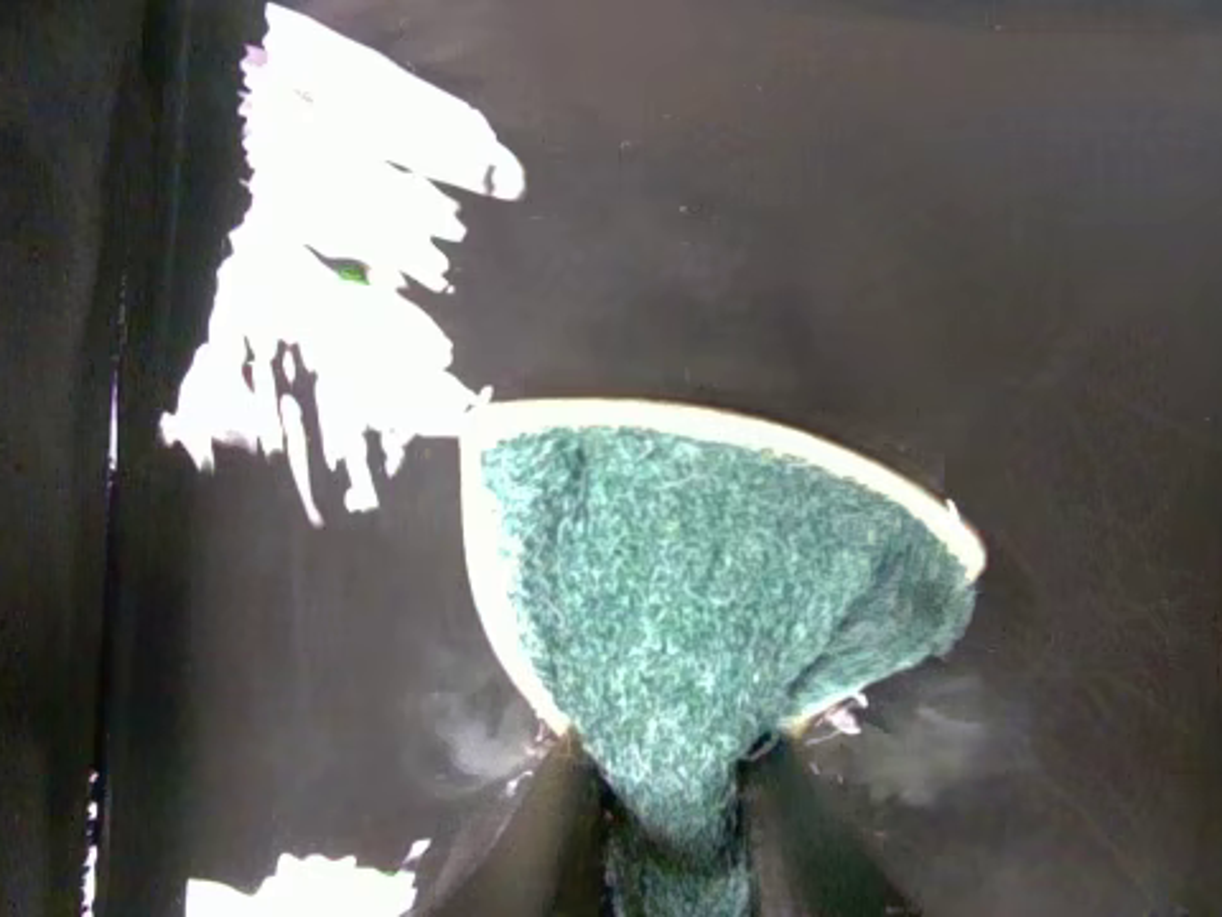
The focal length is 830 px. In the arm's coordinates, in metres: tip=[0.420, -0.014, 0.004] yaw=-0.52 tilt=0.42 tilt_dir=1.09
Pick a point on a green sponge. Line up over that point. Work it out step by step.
Green sponge: pixel (706, 574)
Where the gripper would land: (672, 752)
Gap right in the image ≈ 0.003 m
Gap up in the image ≈ 0.023 m
Image right, in the arm's axes = (cos(yaw), sin(yaw)) = (cos(-0.52), sin(-0.52)) = (0.868, -0.497)
Image up, in the arm's axes = (-sin(yaw), cos(yaw)) = (0.497, 0.868)
Move = gap right · image right + gap up · image up = 0.003 · (0.868, -0.497) + 0.023 · (0.497, 0.868) = (0.014, 0.018) m
Target = tip + move = (0.420, -0.014) + (0.014, 0.018) = (0.434, 0.004) m
Distance to move = √(0.014² + 0.018²) = 0.023 m
Lined up already (within 0.02 m)? 0.023 ≥ 0.02, so no
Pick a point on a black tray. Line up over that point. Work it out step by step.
Black tray: pixel (1037, 255)
Where the gripper would land: (672, 752)
Gap right in the image ≈ 0.045 m
Gap up in the image ≈ 0.059 m
Image right, in the arm's axes = (cos(yaw), sin(yaw)) = (cos(-0.52), sin(-0.52)) = (0.868, -0.497)
Image up, in the arm's axes = (-sin(yaw), cos(yaw)) = (0.497, 0.868)
Move = gap right · image right + gap up · image up = 0.045 · (0.868, -0.497) + 0.059 · (0.497, 0.868) = (0.068, 0.029) m
Target = tip + move = (0.420, -0.014) + (0.068, 0.029) = (0.488, 0.015) m
Distance to move = √(0.068² + 0.029²) = 0.074 m
Lined up already (within 0.02 m)? 0.074 ≥ 0.02, so no
